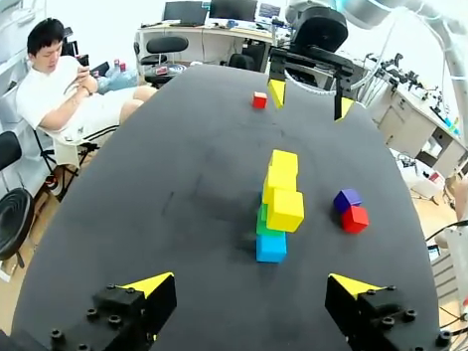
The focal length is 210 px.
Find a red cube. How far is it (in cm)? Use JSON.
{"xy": [354, 218], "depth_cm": 28.4}
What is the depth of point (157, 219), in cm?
26.1
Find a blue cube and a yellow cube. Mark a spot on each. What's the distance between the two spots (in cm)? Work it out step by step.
Blue cube: at (270, 246), depth ≈ 23.5 cm
Yellow cube: at (285, 210), depth ≈ 19.5 cm
Difference across the image ≈ 4.4 cm
Depth difference = 23.5 - 19.5 = 4.0 cm
Total distance = sqrt(difference across the image^2 + depth difference^2) = sqrt(4.4^2 + 4.0^2) = 5.9 cm
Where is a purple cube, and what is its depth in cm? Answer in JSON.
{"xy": [347, 198], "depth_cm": 30.6}
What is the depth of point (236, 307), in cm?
21.3
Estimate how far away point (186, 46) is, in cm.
119.8
